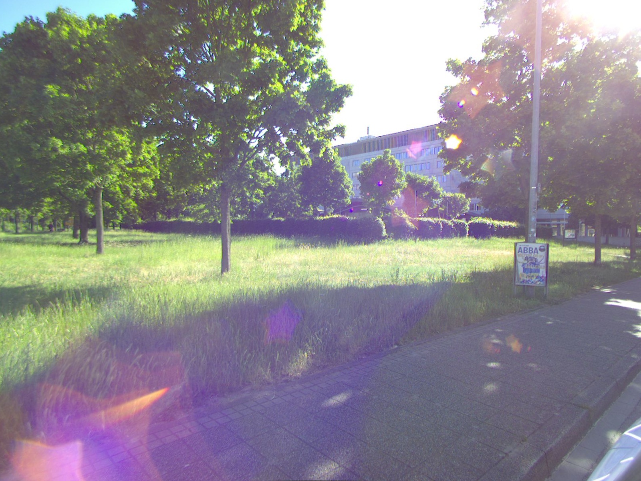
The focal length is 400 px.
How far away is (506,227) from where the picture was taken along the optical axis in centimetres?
4615

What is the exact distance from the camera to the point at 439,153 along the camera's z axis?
13374mm

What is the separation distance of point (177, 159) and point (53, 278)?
411cm

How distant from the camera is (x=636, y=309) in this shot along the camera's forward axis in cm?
784

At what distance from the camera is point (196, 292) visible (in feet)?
22.7

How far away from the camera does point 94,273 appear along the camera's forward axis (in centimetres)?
1080

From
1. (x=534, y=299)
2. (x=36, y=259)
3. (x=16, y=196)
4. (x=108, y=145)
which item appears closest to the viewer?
(x=534, y=299)

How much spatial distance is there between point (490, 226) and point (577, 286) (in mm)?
34885

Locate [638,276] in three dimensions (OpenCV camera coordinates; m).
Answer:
(11.19, 1.23, 14.08)

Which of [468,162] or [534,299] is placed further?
[468,162]

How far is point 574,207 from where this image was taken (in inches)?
817

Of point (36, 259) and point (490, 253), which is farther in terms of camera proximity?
point (490, 253)

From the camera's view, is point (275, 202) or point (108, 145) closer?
point (108, 145)

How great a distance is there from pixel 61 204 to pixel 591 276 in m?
32.4

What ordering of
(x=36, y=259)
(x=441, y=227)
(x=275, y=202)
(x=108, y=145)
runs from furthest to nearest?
(x=275, y=202)
(x=441, y=227)
(x=108, y=145)
(x=36, y=259)

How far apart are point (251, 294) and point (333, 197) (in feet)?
118

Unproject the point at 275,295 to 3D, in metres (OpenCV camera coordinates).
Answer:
(-0.70, 0.81, 6.16)

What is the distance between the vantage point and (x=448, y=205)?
44.6 metres

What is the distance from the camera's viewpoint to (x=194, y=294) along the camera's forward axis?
6844 mm

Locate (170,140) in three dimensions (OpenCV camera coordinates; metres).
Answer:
(-4.11, -2.62, 10.80)

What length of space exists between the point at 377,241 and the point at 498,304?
939 inches

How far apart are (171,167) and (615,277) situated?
13708mm

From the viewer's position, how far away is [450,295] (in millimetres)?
6960
